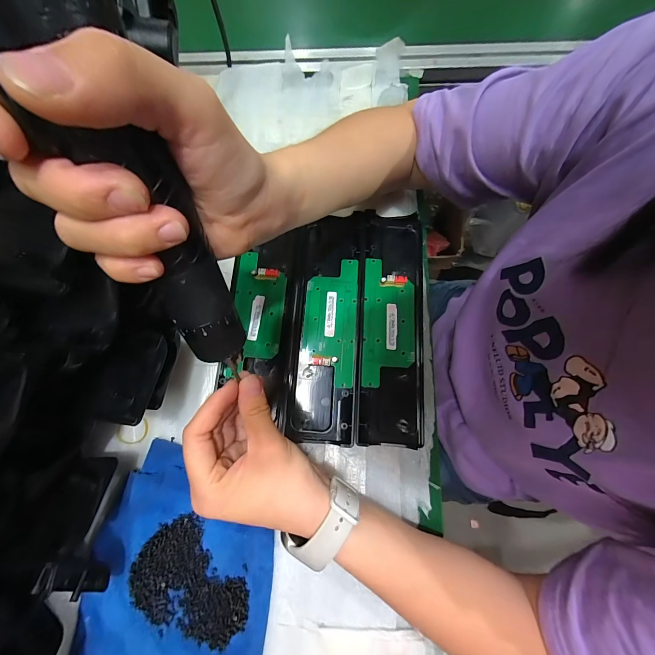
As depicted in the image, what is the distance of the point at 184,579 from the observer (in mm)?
275

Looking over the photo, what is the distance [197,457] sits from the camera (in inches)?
7.64

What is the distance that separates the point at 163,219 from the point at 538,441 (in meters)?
0.29

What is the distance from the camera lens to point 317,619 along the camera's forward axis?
0.27 meters

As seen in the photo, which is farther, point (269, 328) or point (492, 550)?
point (492, 550)

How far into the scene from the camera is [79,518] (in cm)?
23.5

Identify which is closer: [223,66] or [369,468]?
[369,468]

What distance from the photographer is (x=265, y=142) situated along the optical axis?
385mm

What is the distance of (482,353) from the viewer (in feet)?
1.00

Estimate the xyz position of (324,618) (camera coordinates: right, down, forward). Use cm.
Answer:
(-0.3, 25.9, 27.1)

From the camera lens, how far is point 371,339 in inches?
12.37

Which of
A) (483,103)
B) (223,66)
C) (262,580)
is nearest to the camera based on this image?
(483,103)

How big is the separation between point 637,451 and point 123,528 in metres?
0.41

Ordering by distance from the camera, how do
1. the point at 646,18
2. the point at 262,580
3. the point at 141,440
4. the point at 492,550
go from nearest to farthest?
1. the point at 646,18
2. the point at 262,580
3. the point at 141,440
4. the point at 492,550

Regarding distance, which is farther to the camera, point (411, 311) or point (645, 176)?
point (411, 311)

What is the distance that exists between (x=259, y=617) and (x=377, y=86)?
0.60m

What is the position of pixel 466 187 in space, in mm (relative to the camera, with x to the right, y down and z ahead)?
(132, -133, 289)

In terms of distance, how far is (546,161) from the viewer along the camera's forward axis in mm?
220

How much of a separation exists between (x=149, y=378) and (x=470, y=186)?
326mm

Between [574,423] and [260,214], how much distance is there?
0.25 metres

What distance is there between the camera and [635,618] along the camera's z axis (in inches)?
7.28

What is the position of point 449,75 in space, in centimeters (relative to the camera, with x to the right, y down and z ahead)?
(16.7, -34.5, 41.7)

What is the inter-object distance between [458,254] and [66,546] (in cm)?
101.8
